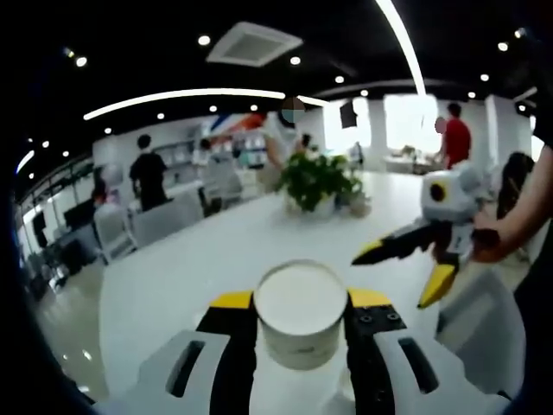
Q1. Need to know how much deeper the point at x=320, y=234 is than the point at x=417, y=267.
A) 62.0 cm
B) 6.4 cm
C) 29.1 cm
D) 13.7 cm
A1. C

Q2. What distance is the point at x=190, y=315 from the camera at?
A) 38.3 cm
B) 65.1 cm
A2. A

Q3. Tell me whether the point at x=257, y=260 is closer to the camera than the point at x=292, y=220.
A) No
B) Yes
A3. B

Q4. Is the point at x=219, y=190 further away from the camera than the point at x=369, y=141?
A) No
B) Yes
A4. A

Q5. What's the as-the-crow-flies distance from the point at x=190, y=315 to the point at x=320, y=234?
A) 12.1 cm
B) 26.0 cm
C) 5.6 cm
D) 56.0 cm
A5. D

